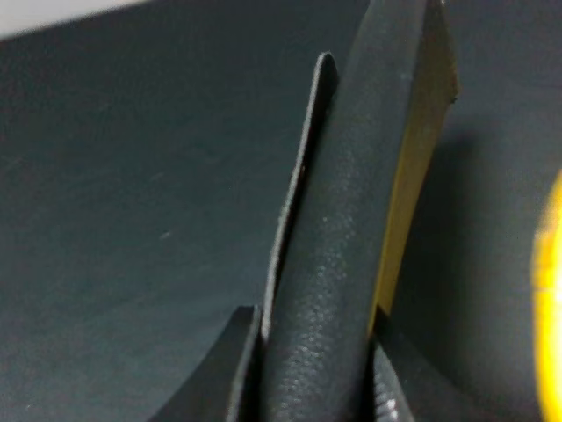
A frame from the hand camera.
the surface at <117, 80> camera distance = 274 mm
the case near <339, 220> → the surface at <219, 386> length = 37 mm
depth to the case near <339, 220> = 102 mm
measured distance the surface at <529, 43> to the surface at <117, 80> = 215 mm
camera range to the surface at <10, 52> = 281 mm
